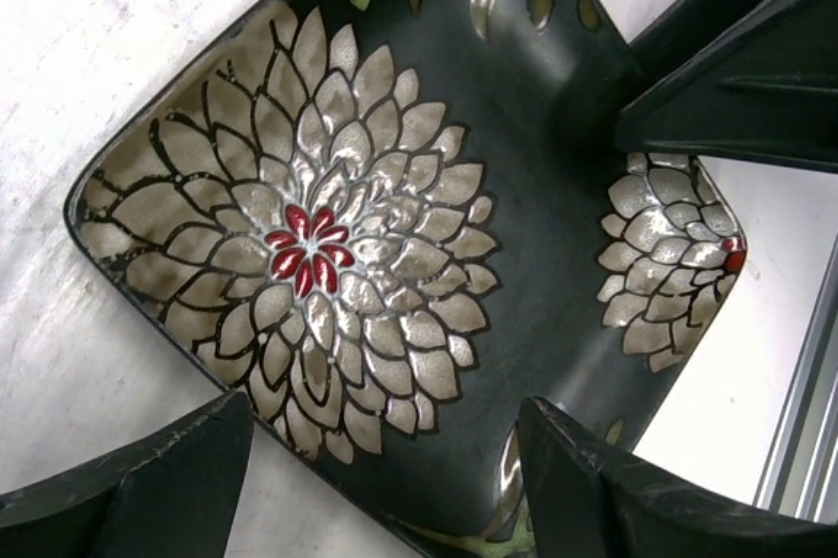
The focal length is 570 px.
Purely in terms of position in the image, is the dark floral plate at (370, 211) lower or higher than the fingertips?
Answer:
Higher.
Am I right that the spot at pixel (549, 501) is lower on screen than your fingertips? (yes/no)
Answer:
Yes.
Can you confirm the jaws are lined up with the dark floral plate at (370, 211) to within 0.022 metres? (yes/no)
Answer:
Yes.
